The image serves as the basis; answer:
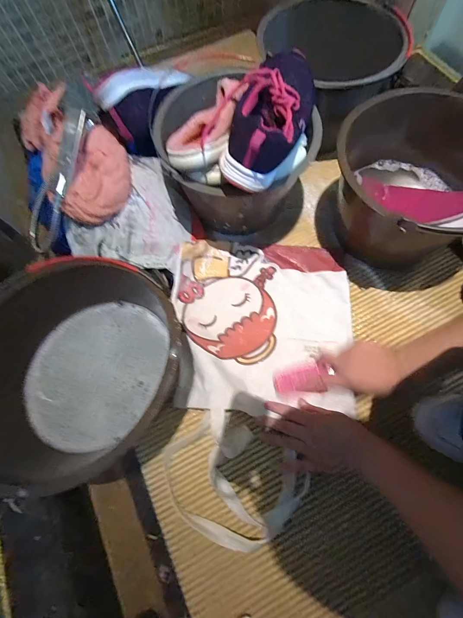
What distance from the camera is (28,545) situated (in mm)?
371

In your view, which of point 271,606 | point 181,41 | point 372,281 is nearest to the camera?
point 271,606

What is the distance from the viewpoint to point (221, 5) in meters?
0.823

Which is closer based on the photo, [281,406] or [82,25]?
[281,406]

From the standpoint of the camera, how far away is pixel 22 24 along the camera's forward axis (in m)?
0.690

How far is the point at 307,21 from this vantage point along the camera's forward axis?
1.858 ft

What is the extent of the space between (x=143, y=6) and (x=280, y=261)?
817mm

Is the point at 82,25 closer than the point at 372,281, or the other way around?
the point at 372,281

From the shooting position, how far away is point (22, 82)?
2.511ft

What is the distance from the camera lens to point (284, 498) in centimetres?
43.0

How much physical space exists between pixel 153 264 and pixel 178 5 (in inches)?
32.09

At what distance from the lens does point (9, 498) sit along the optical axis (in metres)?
0.399

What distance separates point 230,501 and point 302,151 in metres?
0.552

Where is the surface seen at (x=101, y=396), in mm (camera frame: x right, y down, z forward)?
(-192, 129, 413)

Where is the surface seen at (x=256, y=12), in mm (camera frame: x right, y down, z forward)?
(77, -904, 851)

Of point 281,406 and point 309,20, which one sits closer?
point 281,406

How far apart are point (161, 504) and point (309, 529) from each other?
0.747 feet

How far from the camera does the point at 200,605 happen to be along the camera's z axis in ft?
1.274

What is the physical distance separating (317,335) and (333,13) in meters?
0.632

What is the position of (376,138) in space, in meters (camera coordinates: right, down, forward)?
(0.303, -0.355, 0.583)

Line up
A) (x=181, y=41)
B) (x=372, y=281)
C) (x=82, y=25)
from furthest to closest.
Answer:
1. (x=181, y=41)
2. (x=82, y=25)
3. (x=372, y=281)

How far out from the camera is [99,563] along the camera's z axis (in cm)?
40.7

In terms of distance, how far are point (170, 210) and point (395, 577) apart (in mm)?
690
